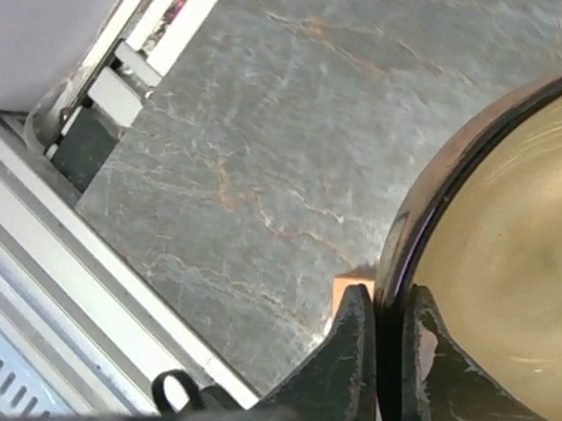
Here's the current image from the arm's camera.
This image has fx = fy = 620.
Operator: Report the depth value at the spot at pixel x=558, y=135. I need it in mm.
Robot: 154 mm from the camera.
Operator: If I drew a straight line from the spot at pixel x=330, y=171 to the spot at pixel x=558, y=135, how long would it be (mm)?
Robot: Best guess: 167 mm.
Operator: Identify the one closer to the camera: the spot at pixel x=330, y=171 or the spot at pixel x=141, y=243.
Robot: The spot at pixel x=330, y=171 is closer to the camera.
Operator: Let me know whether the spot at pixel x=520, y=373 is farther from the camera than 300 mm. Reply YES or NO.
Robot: NO
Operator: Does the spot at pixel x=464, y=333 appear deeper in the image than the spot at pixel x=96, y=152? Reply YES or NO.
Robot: NO
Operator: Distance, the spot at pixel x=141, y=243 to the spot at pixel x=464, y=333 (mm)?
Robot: Roughly 231 mm.
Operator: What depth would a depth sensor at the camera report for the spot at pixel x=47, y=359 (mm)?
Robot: That's 388 mm.
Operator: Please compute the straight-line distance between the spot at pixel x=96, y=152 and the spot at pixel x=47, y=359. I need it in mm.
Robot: Somewhere around 124 mm.
